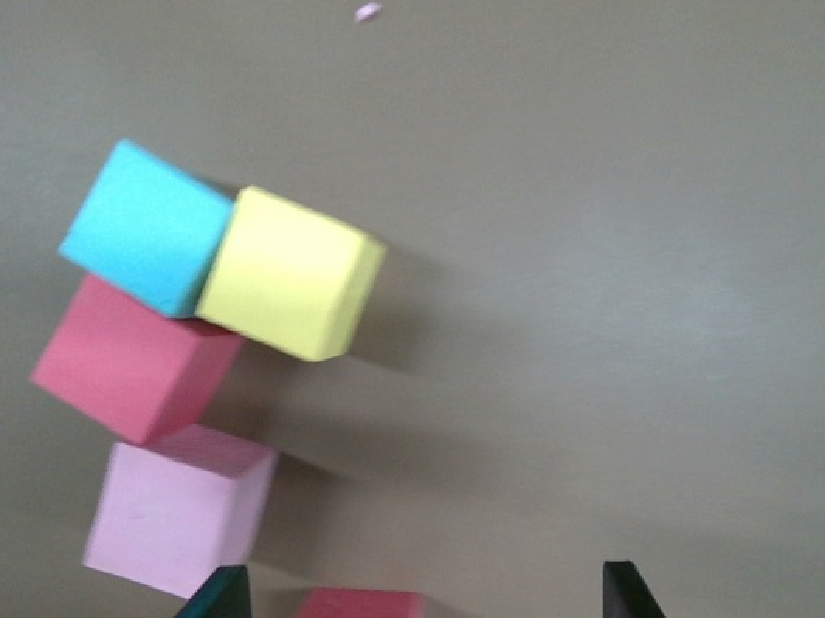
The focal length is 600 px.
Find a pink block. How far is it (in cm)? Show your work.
Position in the image: (141, 372)
Opposite edges: (62, 321), (208, 401)
Span in pixels = √((208 − 62)² + (401 − 321)²) = 166 px
Physical span ≈ 7.8 cm
Depth = focal length × physical span ÷ span in pixels = 600 × 7.8 ÷ 166 = 28.2 cm
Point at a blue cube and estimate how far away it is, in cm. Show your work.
Position in the image: (148, 230)
Opposite edges: (89, 195), (211, 265)
Span in pixels = √((211 − 89)² + (265 − 195)²) = 141 px
Physical span ≈ 6.2 cm
Depth = focal length × physical span ÷ span in pixels = 600 × 6.2 ÷ 141 = 26.4 cm
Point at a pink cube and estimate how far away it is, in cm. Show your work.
Position in the image: (182, 501)
Opposite edges: (158, 588), (202, 426)
Span in pixels = √((202 − 158)² + (588 − 426)²) = 168 px
Physical span ≈ 8.2 cm
Depth = focal length × physical span ÷ span in pixels = 600 × 8.2 ÷ 168 = 29.3 cm
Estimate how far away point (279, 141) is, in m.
0.320
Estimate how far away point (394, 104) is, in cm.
31.7
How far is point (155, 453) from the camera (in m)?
0.277
